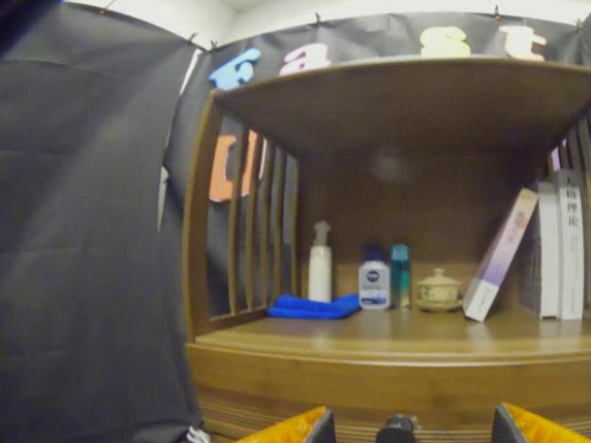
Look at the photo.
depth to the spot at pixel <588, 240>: 34 cm
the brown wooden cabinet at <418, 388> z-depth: 26 cm
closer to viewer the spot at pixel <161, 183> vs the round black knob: the round black knob
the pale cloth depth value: not found
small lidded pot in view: yes
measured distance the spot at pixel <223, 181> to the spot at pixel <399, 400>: 108 cm
